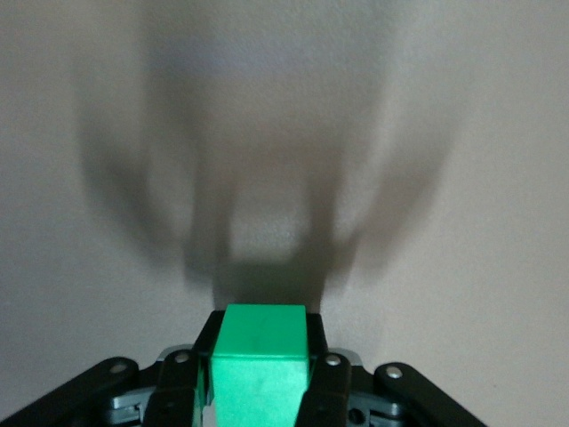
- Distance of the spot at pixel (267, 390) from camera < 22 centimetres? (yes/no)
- yes
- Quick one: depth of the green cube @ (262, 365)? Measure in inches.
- around 4.4 inches
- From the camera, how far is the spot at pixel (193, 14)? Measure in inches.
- around 4.5 inches
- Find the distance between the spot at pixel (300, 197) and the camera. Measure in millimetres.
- around 140 millimetres
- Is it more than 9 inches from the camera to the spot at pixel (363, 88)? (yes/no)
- no
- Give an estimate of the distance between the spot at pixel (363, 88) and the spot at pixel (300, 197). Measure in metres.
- around 0.047 metres
